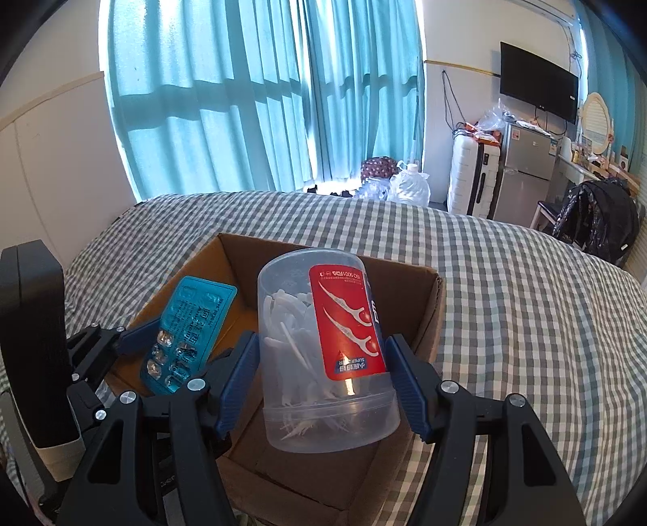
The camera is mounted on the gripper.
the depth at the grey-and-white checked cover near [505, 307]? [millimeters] About 234 millimeters.
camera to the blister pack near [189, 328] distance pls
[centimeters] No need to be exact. About 15 centimeters.
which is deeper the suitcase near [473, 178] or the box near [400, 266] The suitcase.
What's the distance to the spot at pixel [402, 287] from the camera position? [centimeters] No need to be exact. About 19 centimeters.
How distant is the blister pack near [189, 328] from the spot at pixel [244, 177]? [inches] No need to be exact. About 50 inches.
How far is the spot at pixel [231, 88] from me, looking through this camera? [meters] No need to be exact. About 0.93 meters.
